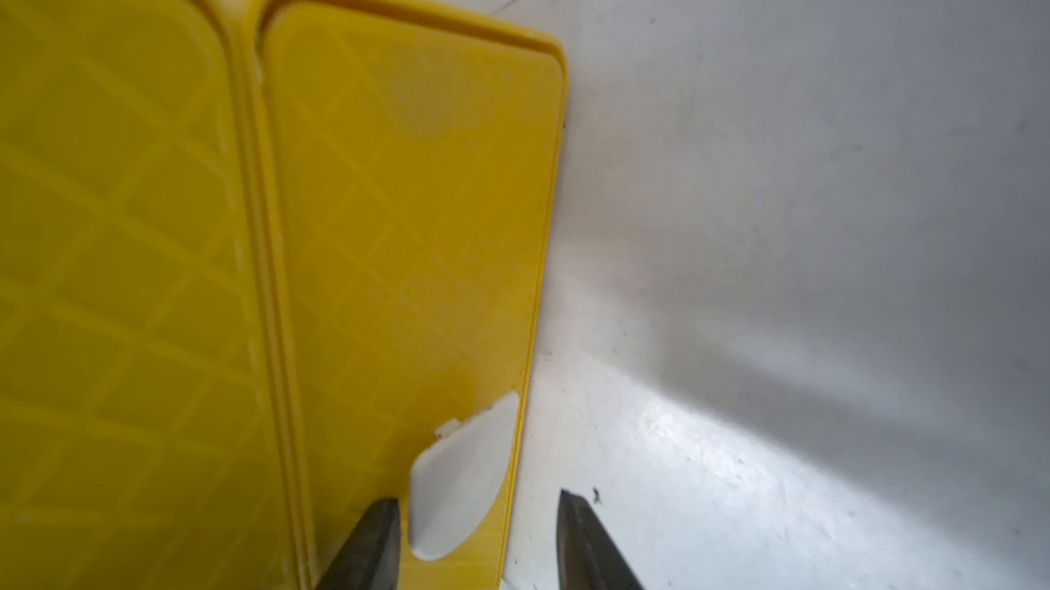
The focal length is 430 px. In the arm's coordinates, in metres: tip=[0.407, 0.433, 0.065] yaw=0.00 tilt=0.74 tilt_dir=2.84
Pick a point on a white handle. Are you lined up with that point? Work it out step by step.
White handle: pixel (463, 479)
Where the gripper would land if it went straight down: (579, 431)
Error right in the picture ≈ -0.014 m
Error up in the picture ≈ -0.002 m
Picture right, in the arm's axes = (cos(yaw), sin(yaw)) = (cos(0.00), sin(0.00)) = (1.000, 0.000)
Picture up, in the arm's axes = (-sin(yaw), cos(yaw)) = (0.000, 1.000)
Move = error right · picture right + error up · picture up = -0.014 · (1.000, 0.000) + (-0.002) · (0.000, 1.000) = (-0.014, -0.002) m
Target = tip + move = (0.407, 0.433) + (-0.014, -0.002) = (0.393, 0.431) m
Distance to move = √((-0.014)² + (-0.002)²) = 0.014 m
Lined up (within 0.02 m)? 0.014 < 0.02, so yes
